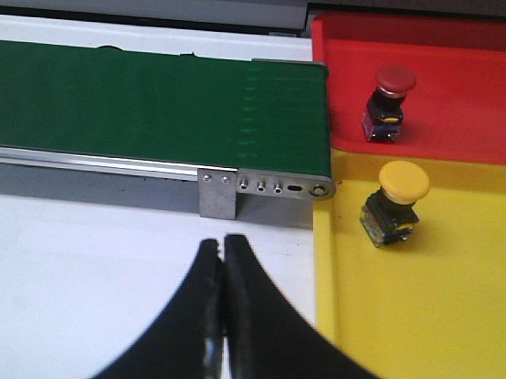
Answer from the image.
Starting a slow upward pan at the bottom of the picture, which would a viewer see before the other: the red button at (395, 78) or the yellow button at (403, 180)?
1: the red button
2: the yellow button
Answer: 2
Cropping away the half of the image with the red button at (395, 78), which half would be kept, left or right?
1: right
2: left
Answer: 2
Pulling a blind down over this picture from the top, which disappears first: the red button at (395, 78) or the yellow button at (403, 180)?
1: the yellow button
2: the red button
Answer: 2
For someone standing behind the camera and looking the same way, is the yellow button at (403, 180) to their left or right?
1: right
2: left
Answer: 1
